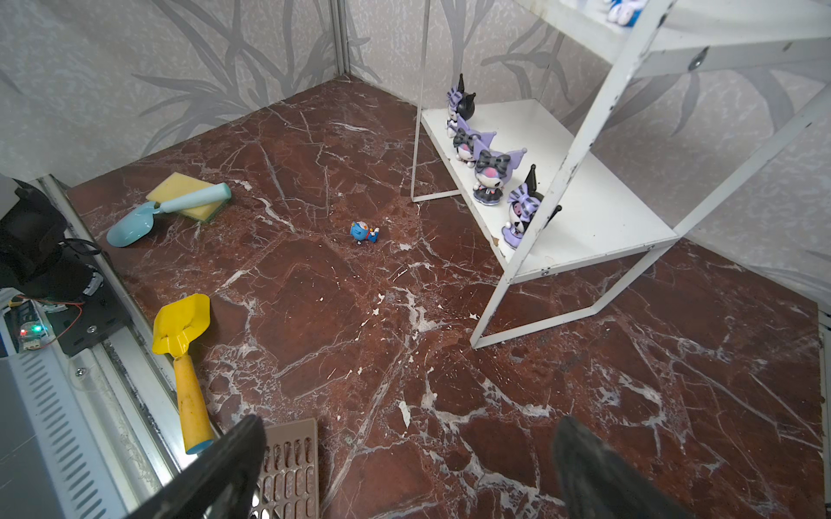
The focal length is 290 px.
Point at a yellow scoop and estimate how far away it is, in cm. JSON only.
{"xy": [183, 318], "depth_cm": 38.4}
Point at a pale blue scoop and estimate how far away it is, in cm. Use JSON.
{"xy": [134, 225], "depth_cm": 47.4}
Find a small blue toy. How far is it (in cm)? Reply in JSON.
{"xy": [362, 233], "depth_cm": 48.5}
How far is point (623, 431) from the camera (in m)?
0.349
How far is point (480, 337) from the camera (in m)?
0.372
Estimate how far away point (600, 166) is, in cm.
37.8
